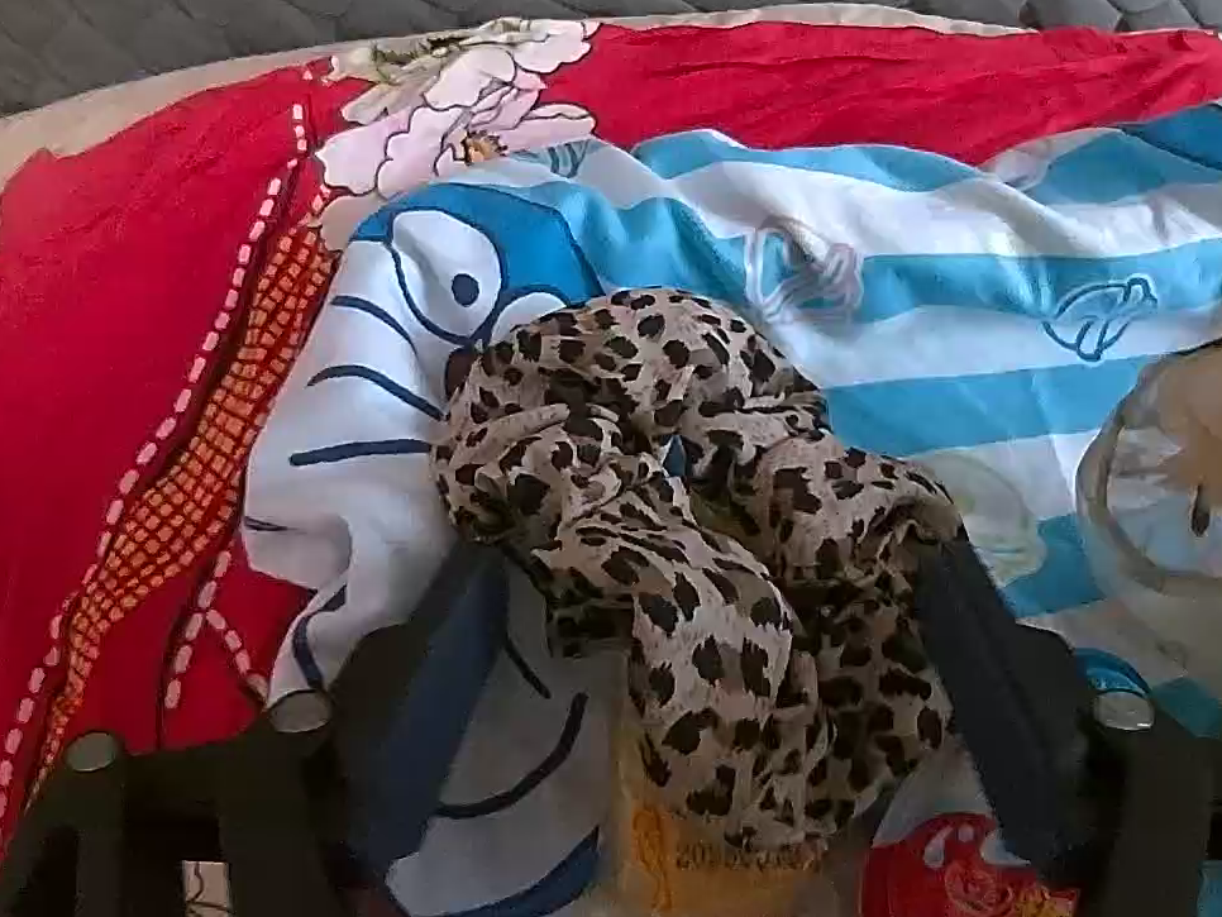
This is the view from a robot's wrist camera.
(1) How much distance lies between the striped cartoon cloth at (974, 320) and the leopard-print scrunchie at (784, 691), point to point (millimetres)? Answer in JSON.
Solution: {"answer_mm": 123}
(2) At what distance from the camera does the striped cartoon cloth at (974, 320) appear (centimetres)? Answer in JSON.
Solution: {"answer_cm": 20.0}
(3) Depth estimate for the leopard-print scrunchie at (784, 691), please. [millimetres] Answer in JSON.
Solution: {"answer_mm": 108}
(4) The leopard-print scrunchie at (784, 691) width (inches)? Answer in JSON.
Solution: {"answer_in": 2.3}
